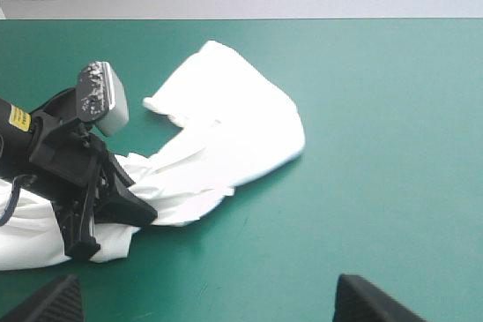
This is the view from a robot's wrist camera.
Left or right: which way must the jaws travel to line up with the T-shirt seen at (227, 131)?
right
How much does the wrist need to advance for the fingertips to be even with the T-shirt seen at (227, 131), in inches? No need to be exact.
16
